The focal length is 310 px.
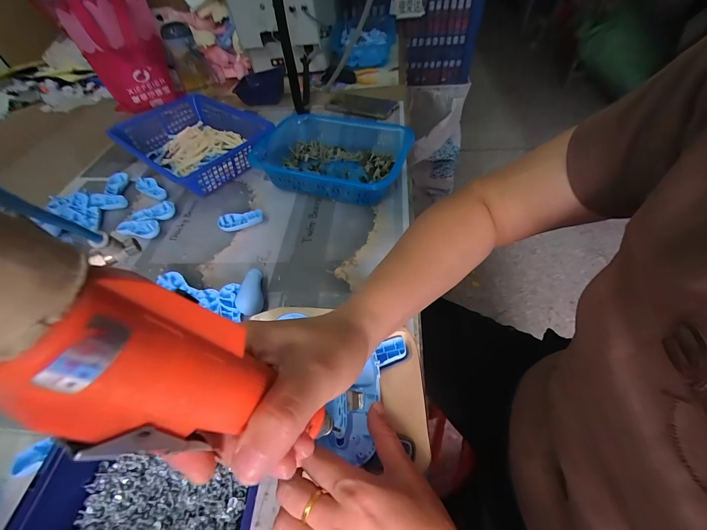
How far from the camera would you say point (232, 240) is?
1.575 ft

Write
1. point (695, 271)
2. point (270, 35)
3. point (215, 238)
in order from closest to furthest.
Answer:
point (695, 271) < point (215, 238) < point (270, 35)

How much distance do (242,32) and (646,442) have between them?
1.030 meters

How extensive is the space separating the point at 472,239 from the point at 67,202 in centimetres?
64.9

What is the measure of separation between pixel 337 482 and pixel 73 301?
7.75 inches

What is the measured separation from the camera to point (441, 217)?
0.977 ft

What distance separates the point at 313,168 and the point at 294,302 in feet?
0.896

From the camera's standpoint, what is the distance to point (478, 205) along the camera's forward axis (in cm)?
29.8

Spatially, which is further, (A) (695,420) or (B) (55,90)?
(B) (55,90)

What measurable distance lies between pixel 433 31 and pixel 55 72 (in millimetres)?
1247

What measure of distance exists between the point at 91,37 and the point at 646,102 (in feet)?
3.087

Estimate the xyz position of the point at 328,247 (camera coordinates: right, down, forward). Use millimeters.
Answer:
(-37, -26, 452)

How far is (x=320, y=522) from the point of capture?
19.3 cm

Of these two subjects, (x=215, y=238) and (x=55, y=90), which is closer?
(x=215, y=238)

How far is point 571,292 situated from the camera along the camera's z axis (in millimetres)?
1162

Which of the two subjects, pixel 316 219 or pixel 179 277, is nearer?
pixel 179 277

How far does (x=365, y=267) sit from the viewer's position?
42.5 cm

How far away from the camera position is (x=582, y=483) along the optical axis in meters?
0.233

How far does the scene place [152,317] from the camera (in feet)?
0.294

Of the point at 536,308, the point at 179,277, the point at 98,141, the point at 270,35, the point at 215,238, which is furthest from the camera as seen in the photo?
the point at 536,308

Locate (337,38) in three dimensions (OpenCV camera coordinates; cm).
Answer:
(-4.4, -60.9, 82.0)

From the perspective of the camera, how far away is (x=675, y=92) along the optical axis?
0.180m

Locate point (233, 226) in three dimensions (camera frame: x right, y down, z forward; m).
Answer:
(-0.189, -0.062, 0.483)
